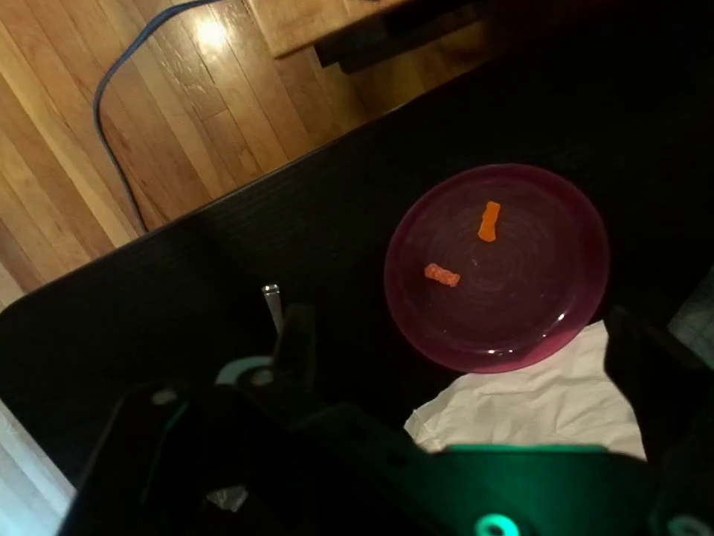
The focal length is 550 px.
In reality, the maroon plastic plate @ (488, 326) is 18.4 cm wide.
